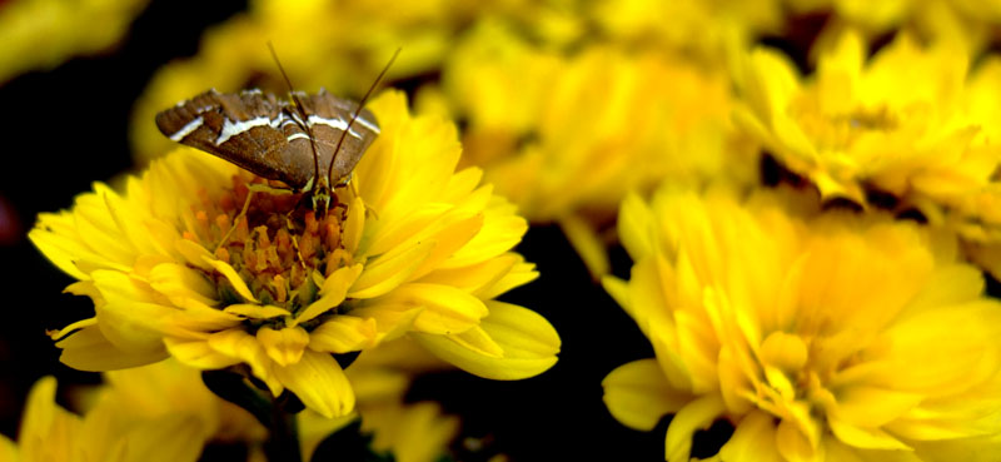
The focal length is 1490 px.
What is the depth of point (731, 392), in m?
0.141
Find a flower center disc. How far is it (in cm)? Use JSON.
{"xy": [269, 242], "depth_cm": 14.1}
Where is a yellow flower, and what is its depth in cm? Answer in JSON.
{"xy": [303, 269], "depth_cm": 13.8}
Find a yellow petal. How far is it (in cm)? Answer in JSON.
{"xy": [511, 337], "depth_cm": 13.8}
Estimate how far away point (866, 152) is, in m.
0.153
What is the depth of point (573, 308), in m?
0.168
